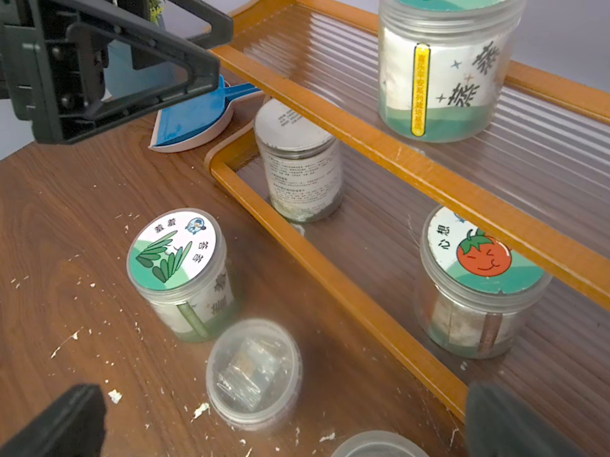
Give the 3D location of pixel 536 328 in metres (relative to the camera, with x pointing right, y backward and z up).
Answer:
(0.190, -0.368, -0.075)

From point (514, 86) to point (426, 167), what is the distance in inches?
4.23

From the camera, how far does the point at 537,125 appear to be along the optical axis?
0.916 ft

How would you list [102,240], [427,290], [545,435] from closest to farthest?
[545,435], [427,290], [102,240]

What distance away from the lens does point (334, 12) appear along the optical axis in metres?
0.39

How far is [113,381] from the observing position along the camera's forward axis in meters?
0.36

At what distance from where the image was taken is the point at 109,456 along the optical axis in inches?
12.99

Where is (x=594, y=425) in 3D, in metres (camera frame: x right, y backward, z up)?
(0.203, -0.327, -0.129)

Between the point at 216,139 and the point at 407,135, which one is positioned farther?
the point at 216,139

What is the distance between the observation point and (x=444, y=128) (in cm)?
26.9

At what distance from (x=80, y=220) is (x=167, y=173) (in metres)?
0.13

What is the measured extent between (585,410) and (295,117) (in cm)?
31.1

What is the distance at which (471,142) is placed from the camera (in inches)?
10.89

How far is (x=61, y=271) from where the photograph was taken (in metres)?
0.44

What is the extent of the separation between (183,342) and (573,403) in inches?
12.52

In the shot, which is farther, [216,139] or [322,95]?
[216,139]

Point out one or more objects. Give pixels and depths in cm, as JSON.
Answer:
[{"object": "white-lid jar", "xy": [298, 161], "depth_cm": 36.8}]

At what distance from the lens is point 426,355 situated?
338 millimetres
